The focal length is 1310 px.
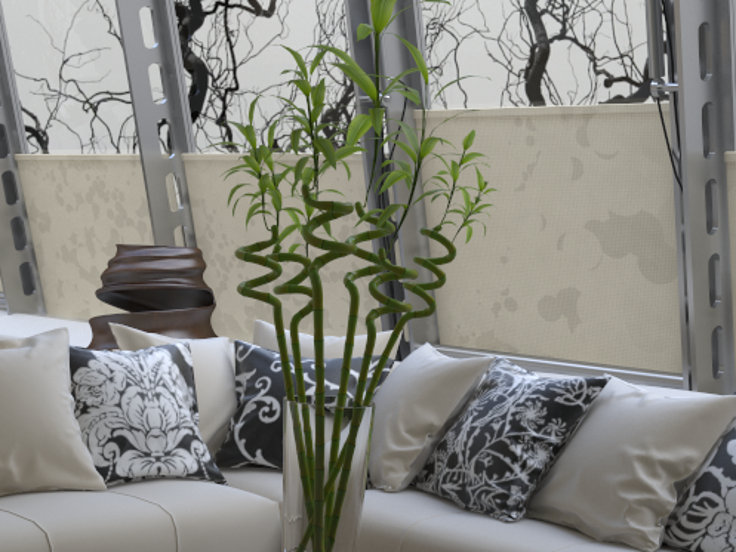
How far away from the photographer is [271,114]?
22.1ft

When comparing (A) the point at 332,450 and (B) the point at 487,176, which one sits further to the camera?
(B) the point at 487,176

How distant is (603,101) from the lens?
5536 mm

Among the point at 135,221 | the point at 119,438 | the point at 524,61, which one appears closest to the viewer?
the point at 119,438

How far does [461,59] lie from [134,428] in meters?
2.57

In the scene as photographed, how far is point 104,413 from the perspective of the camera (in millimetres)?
4116

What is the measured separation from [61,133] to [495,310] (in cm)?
318

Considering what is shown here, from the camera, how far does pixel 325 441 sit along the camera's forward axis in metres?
2.77

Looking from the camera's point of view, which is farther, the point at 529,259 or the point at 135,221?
the point at 135,221

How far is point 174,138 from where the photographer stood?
23.4 feet

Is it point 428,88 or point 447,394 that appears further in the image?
point 428,88

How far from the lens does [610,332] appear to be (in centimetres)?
572

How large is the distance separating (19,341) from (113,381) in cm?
32

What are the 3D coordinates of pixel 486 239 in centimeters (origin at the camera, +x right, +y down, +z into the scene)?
(53, -16, 600)

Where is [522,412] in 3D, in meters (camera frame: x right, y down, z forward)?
(0.48, 0.42, 4.12)

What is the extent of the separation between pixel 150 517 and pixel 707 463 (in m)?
1.60

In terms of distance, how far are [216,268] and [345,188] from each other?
43.6 inches

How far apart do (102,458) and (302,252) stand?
2.82 metres

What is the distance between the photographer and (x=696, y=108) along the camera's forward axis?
5.06 metres

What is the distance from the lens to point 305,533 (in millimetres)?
2793

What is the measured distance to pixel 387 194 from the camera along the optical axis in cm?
614

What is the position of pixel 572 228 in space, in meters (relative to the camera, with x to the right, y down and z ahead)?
(0.86, -0.20, 5.70)

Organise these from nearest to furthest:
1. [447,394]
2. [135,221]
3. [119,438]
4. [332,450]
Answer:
[332,450] → [119,438] → [447,394] → [135,221]
